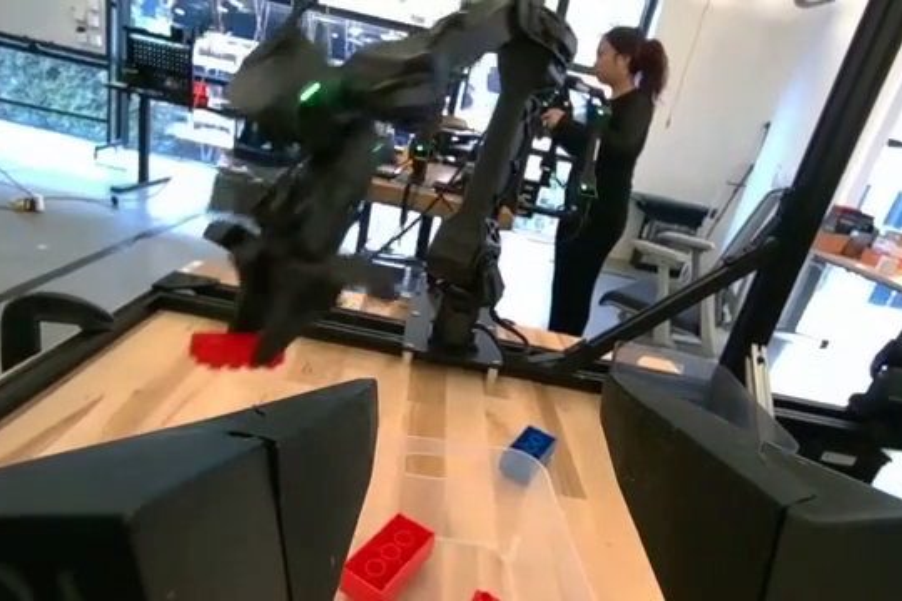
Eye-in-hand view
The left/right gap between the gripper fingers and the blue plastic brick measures 83 millimeters to the right.
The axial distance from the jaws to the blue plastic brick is 352 millimeters.
